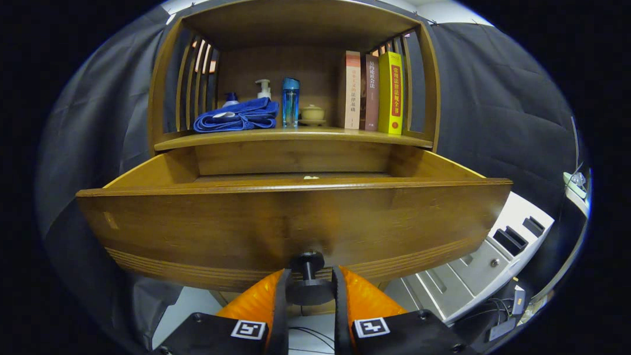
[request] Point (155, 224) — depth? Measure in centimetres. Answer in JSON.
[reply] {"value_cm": 12.4}
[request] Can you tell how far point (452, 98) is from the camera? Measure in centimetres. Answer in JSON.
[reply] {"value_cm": 84.2}
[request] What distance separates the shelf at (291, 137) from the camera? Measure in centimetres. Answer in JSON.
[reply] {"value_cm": 29.6}
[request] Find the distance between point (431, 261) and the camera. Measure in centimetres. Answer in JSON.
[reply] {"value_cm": 17.5}
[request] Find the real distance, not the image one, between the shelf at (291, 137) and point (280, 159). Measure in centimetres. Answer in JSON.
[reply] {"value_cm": 13.8}
